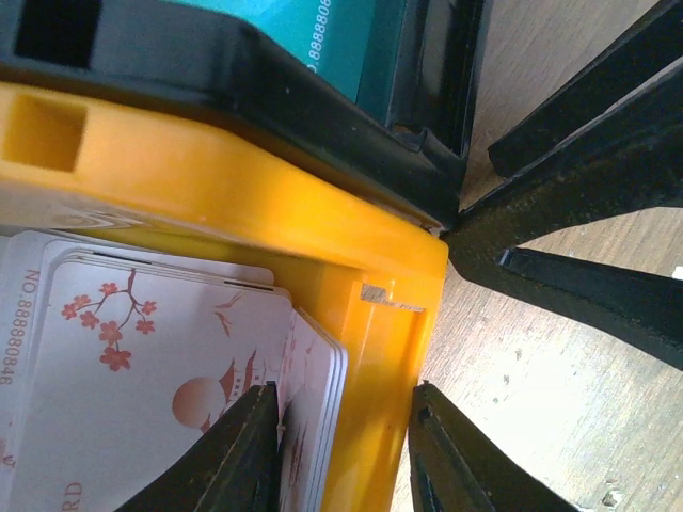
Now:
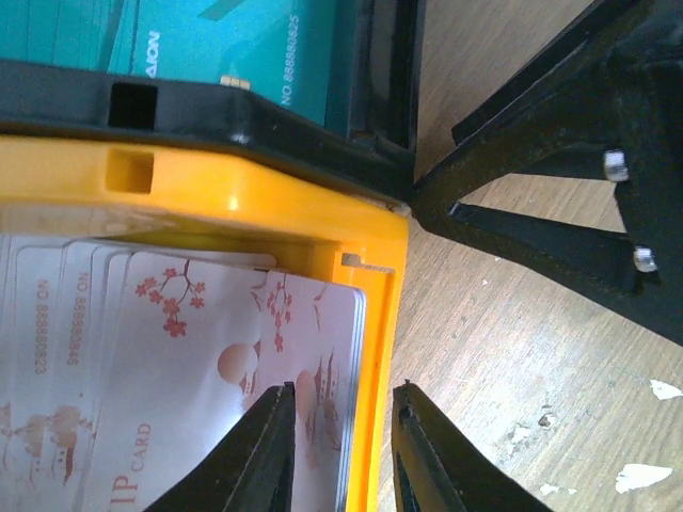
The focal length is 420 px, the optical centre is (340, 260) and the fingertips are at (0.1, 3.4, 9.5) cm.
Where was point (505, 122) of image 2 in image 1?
[594, 157]
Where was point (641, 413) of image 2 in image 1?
out of view
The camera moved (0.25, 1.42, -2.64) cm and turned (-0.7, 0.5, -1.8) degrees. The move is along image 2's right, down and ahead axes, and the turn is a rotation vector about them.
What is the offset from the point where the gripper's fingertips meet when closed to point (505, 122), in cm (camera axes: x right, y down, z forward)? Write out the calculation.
Match in image 1: (594, 157)
Lens distortion: small
Corrected for the turn = (594, 157) rotated by (0.7, -0.5, 1.8) degrees = (593, 160)
Disparity in x = 593 - 505 = 88 px
Pixels from centre = 593 - 340 = 253 px
Depth = (focal length * move right - pixels from centre * move ahead) / disparity = (420 * 0.25 - 253 * (-2.64)) / 88 = (105 - (-667.92)) / 88 = 772.92 / 88 = 8.8 cm
Right of the camera = (x - centre x) * depth / focal length = (505 - 340) * 8.8 / 420 = 3.5 cm
Down from the camera = (y - centre y) * depth / focal length = (122 - 260) * 8.8 / 420 = -2.9 cm
Offset = (right, down, depth) - fingertips = (3.5, -2.9, 8.8) - (0.1, 3.4, 9.5) = (3.4, -6.3, -0.7) cm
Between the fingers? no
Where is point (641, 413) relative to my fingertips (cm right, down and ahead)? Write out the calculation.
Match in image 1: out of view, so can't triangulate
Depth by eye ≈ 15.8 cm
Right of the camera ≈ 11.5 cm
Down from the camera ≈ 5.8 cm
Offset = (right, down, depth) - fingertips = (11.5, 5.8, 15.8) - (0.1, 3.4, 9.5) = (11.4, 2.4, 6.3) cm
Between the fingers? no
